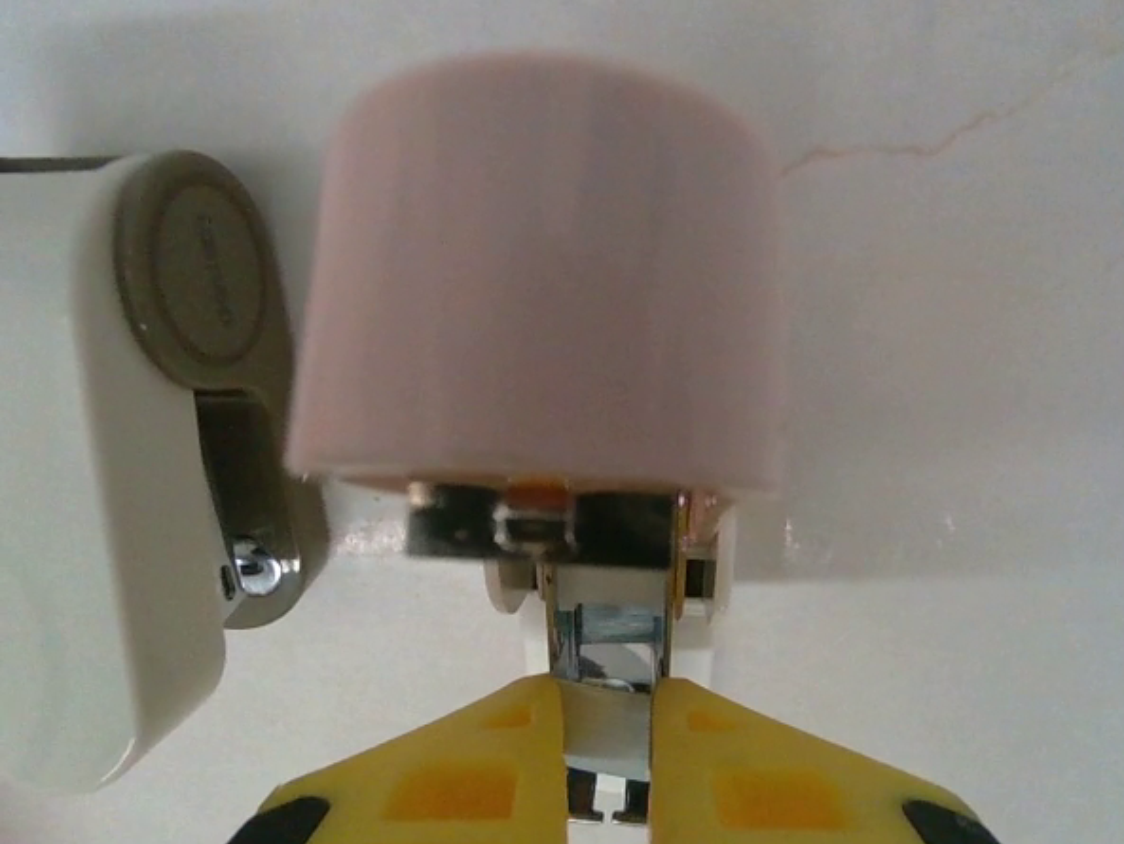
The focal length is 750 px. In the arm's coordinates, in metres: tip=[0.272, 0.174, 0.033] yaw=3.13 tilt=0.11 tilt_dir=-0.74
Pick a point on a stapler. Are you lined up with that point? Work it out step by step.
Stapler: at (541, 281)
Spot straight below the gripper: (613, 717)
Offset right in the picture ≈ -0.005 m
Offset up in the picture ≈ 0.057 m
Picture right, in the arm's axes = (cos(yaw), sin(yaw)) = (cos(3.13), sin(3.13)) = (-1.000, 0.012)
Picture up, in the arm's axes = (-sin(yaw), cos(yaw)) = (-0.012, -1.000)
Move = offset right × picture right + offset up × picture up = -0.005 × (-1.000, 0.012) + 0.057 × (-0.012, -1.000) = (0.004, -0.057) m
New position = tip + move = (0.272, 0.174) + (0.004, -0.057) = (0.276, 0.117) m
Length of the move = √(0.004² + (-0.057)²) = 0.057 m
Lined up (within 0.02 m)? 0.057 ≥ 0.02, so no
